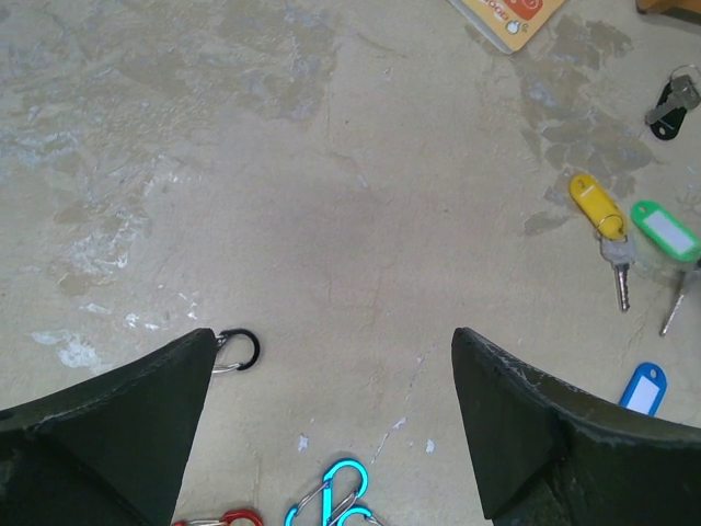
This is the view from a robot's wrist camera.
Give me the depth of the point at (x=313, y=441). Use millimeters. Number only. 229
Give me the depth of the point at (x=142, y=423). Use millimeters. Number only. 96
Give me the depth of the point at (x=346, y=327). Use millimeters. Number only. 240
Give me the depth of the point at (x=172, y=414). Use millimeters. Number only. 112
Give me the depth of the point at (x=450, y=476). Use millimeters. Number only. 238
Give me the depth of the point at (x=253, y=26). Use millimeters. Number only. 257
